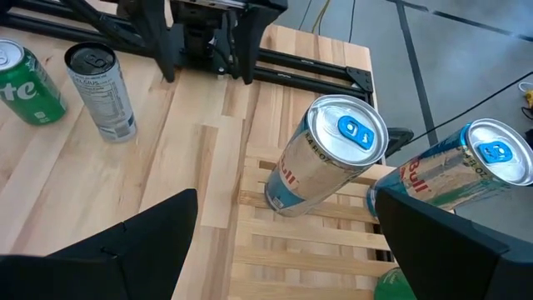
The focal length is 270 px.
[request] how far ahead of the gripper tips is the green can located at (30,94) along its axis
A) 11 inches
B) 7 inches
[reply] A)
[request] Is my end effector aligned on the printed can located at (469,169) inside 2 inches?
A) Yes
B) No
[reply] B)
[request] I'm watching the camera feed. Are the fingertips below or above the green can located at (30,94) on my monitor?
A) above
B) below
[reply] B)
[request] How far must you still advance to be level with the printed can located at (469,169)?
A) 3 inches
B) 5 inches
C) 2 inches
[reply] A)
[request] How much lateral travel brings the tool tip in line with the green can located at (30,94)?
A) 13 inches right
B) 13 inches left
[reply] B)
